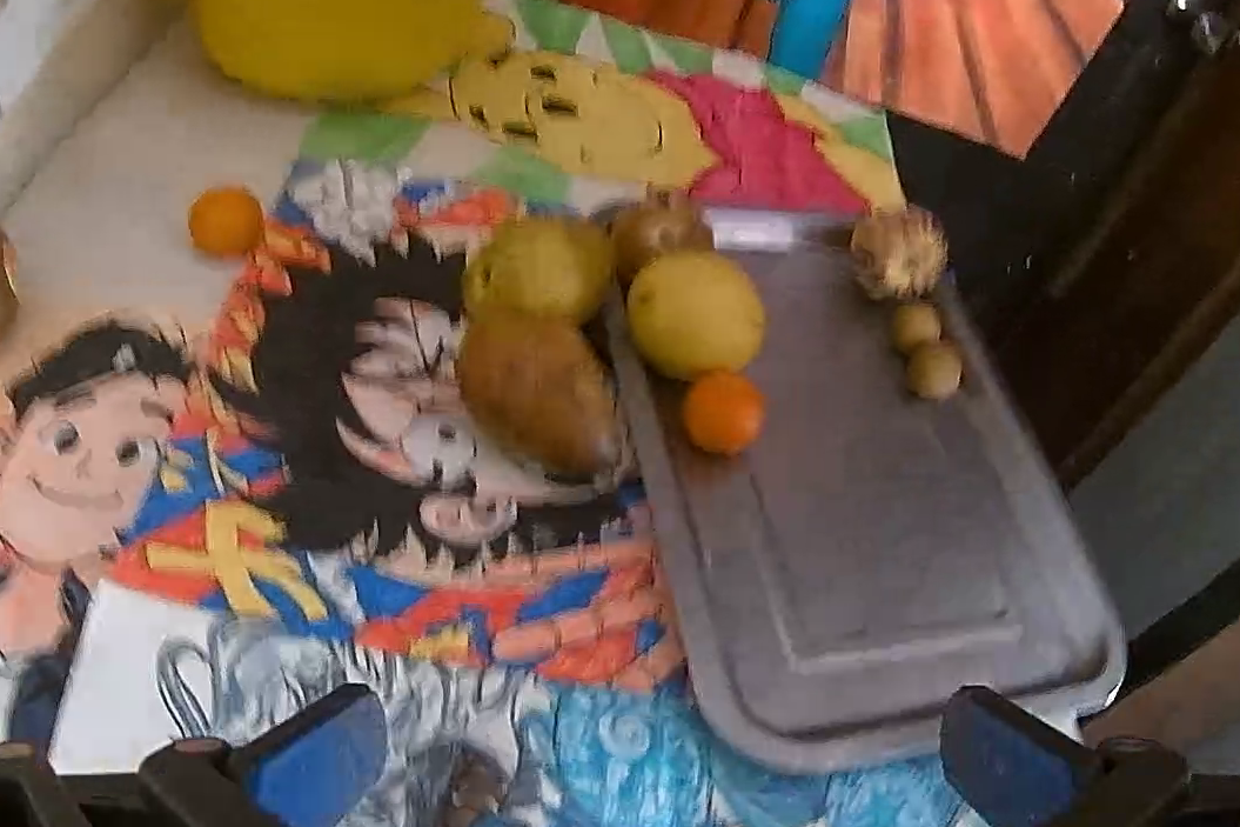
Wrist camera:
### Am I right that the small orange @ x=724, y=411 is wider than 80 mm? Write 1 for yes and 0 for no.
0

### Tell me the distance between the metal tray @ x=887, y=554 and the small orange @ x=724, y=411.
94 mm

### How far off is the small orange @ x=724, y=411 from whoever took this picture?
358 mm

